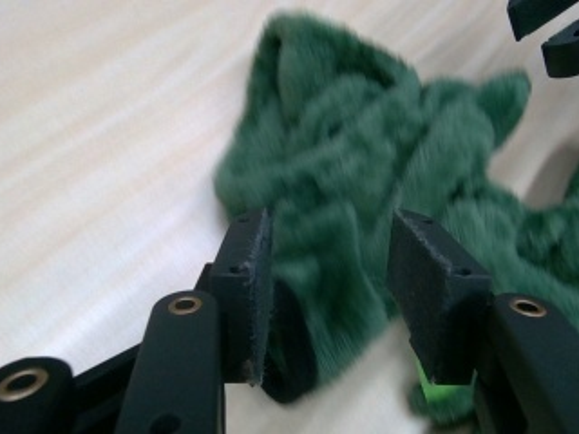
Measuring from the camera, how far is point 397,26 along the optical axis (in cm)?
27.8

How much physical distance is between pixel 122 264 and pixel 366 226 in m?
0.110

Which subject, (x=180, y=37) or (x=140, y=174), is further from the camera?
(x=180, y=37)

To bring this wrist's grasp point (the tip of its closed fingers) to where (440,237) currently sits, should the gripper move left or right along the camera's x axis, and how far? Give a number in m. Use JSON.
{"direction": "right", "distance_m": 0.022}

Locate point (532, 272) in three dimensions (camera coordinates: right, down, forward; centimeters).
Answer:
(10.6, 2.4, 16.8)

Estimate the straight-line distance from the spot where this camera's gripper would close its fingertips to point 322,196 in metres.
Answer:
0.059

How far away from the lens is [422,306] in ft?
0.276

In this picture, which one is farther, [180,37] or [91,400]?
[180,37]

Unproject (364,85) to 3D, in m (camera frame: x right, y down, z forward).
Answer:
(0.037, -0.065, 0.194)

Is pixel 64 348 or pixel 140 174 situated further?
pixel 140 174

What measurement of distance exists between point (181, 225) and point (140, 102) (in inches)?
3.24

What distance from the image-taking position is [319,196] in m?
0.170

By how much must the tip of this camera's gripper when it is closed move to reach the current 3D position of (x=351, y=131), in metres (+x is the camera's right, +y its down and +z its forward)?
(0.017, -0.046, 0.064)

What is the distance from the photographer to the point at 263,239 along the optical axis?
0.092 meters

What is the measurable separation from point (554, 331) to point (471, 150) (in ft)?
0.408

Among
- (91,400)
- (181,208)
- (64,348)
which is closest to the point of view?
(91,400)

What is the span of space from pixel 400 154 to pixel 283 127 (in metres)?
0.063

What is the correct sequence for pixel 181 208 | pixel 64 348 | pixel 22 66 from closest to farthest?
pixel 64 348
pixel 181 208
pixel 22 66

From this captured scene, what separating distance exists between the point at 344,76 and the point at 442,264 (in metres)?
0.146

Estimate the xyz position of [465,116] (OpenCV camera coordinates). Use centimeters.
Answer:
(8.0, -4.5, 17.5)

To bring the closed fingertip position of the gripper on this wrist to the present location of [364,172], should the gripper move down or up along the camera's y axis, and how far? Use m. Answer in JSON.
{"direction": "up", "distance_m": 0.027}

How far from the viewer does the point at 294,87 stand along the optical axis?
19.8 centimetres

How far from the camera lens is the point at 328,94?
0.635ft

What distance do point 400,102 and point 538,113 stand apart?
0.135 meters

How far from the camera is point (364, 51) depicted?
199 mm

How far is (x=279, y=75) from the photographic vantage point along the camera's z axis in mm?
204

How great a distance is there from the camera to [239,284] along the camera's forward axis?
0.075m
